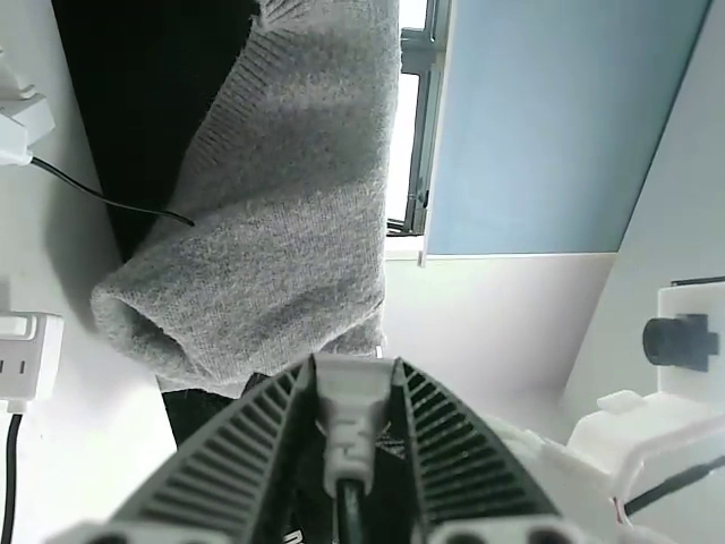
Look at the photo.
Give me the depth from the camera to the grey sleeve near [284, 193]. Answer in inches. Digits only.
14.0
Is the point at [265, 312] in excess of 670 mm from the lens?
No
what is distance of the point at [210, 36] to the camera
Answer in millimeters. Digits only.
356
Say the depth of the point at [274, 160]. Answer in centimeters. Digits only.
35.4
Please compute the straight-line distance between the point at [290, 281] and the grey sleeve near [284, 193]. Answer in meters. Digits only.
0.071
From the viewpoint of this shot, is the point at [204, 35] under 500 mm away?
Yes
